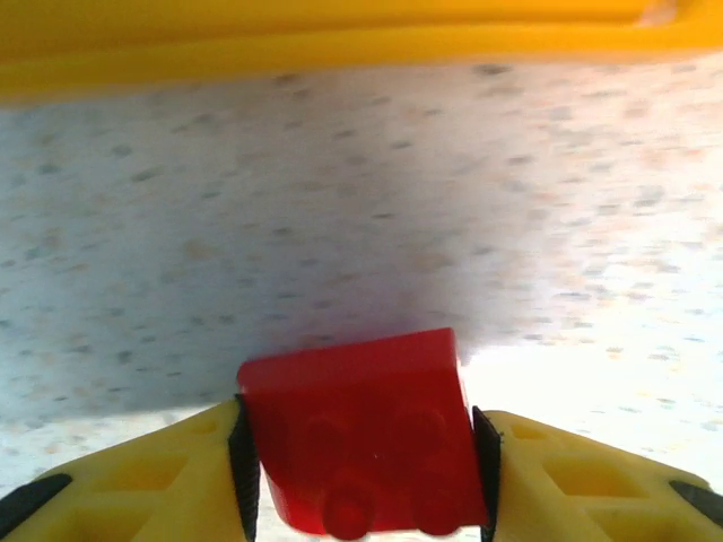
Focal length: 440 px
What's the camera depth reading for the blurred yellow bin wall near (339, 45)?

8.3cm

What's the straight distance from the red brick near (359, 435) over to pixel (358, 403)?

0.6cm

The red brick near (359, 435) or pixel (715, 197): which one is nearer the camera?

the red brick near (359, 435)

Need depth of pixel (660, 181) from the camera.

9.9cm

For the log: distance between pixel (93, 108) and the blurred yellow bin wall near (339, 45)?

4.8cm

Looking at this photo, what's the depth of pixel (574, 232)?

10.0cm

